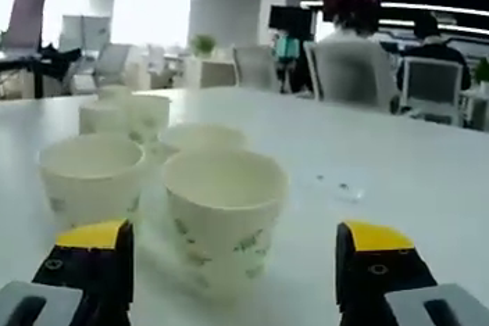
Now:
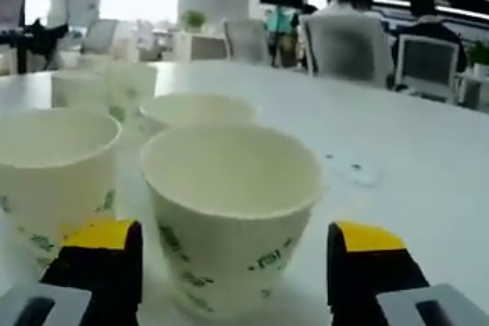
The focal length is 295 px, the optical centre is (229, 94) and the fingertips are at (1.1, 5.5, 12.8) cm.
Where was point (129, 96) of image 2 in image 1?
[147, 125]
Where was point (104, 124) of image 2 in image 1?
[130, 149]
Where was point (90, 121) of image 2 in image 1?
[118, 147]
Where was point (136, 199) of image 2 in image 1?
[158, 209]
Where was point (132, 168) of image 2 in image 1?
[154, 186]
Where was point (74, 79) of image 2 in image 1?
[98, 110]
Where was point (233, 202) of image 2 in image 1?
[235, 203]
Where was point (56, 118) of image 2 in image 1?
[89, 144]
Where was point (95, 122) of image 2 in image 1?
[121, 148]
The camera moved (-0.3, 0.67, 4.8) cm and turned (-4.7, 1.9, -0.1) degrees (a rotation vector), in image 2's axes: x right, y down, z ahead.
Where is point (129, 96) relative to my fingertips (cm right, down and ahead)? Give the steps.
Match in image 1: (147, 125)
Lens distortion: small
Corrected for the turn = (147, 125) rotated by (4.7, -1.9, 0.1) degrees = (137, 101)
Disparity in x = 137 - 129 = 8 px, too small to triangulate
Depth by eye ≈ 28.5 cm
Right of the camera ≈ -10.0 cm
Down from the camera ≈ 0.2 cm
Offset = (right, down, depth) - fingertips = (-10.0, 0.2, 28.5) - (1.1, 5.5, 12.8) = (-11.1, -5.3, 15.7) cm
If I closed now, would that point be between the fingertips? no
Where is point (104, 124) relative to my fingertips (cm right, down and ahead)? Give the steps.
Match in image 1: (130, 149)
Lens distortion: too large to triangulate
Depth by eye ≈ 14.6 cm
Right of the camera ≈ -6.6 cm
Down from the camera ≈ 1.6 cm
Offset = (right, down, depth) - fingertips = (-6.6, 1.6, 14.6) - (1.1, 5.5, 12.8) = (-7.7, -3.9, 1.8) cm
If I closed now, would that point be between the fingertips? no
